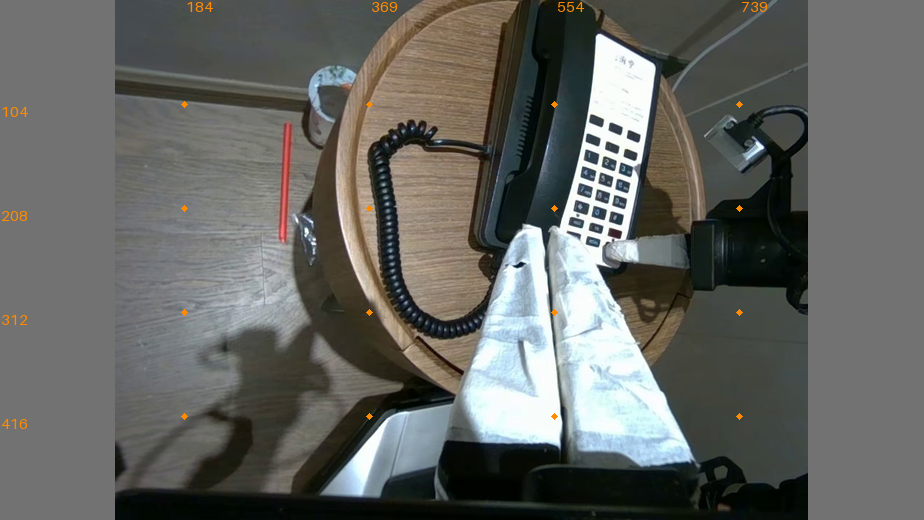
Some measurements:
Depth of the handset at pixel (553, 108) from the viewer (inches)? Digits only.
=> 14.4
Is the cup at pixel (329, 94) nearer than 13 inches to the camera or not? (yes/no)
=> no
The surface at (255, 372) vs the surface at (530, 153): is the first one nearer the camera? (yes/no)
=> no
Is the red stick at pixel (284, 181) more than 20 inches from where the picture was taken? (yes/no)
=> yes
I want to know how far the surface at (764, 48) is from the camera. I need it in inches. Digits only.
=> 28.1
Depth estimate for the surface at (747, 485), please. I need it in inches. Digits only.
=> 25.2
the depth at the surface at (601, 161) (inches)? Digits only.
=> 16.7
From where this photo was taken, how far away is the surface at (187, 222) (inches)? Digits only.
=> 34.2
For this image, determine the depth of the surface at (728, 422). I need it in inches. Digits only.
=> 38.1
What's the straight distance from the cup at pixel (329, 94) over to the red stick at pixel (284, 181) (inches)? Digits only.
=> 8.7
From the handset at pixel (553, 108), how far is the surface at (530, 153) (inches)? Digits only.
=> 1.6
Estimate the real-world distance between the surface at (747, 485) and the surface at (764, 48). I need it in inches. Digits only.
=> 26.9
